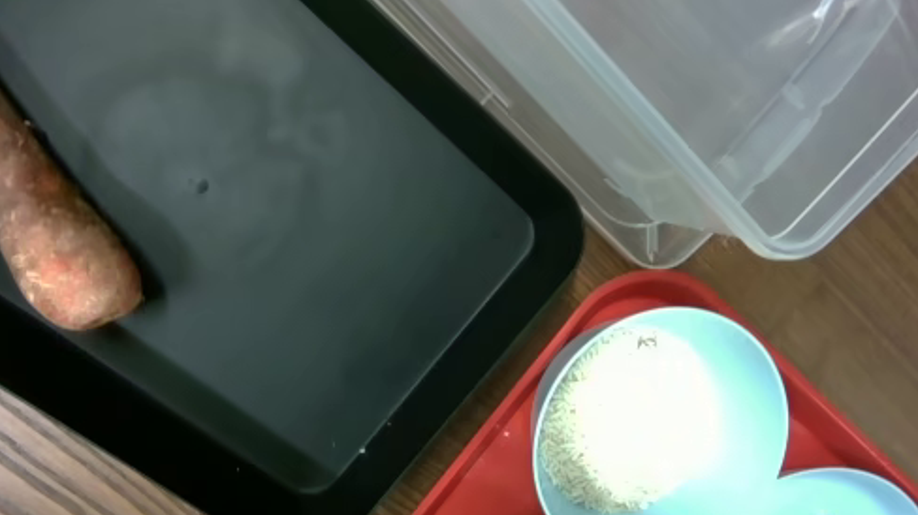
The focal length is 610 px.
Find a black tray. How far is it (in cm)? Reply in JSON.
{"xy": [350, 232], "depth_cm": 26.1}
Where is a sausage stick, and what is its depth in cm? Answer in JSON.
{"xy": [70, 264], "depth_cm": 21.1}
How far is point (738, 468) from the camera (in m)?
0.293
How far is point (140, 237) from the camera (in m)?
0.243
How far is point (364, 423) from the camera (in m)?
0.278
